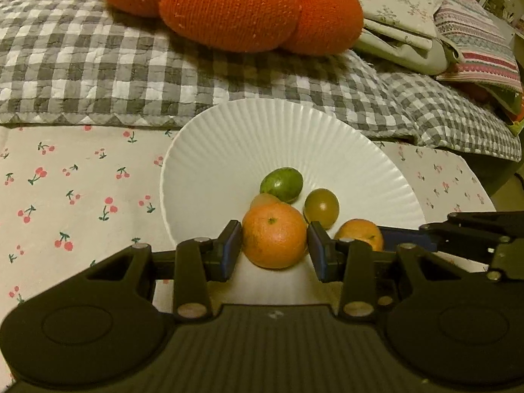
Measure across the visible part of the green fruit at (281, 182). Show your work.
True size ≈ 2.9 cm
Edge pixels: (266, 176), (301, 190)
Size in the image = sqrt((301 - 266)^2 + (190 - 176)^2) = 38 px
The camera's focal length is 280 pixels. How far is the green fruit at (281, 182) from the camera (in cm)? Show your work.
Depth = focal length * true size / size in the image = 280 * 2.9 / 38 = 21.4 cm
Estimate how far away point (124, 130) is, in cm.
21.6
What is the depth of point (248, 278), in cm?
15.2
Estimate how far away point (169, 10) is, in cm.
19.7
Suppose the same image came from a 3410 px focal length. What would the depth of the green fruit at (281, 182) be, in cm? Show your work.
Depth = focal length * true size / size in the image = 3410 * 2.9 / 38 = 260.2 cm
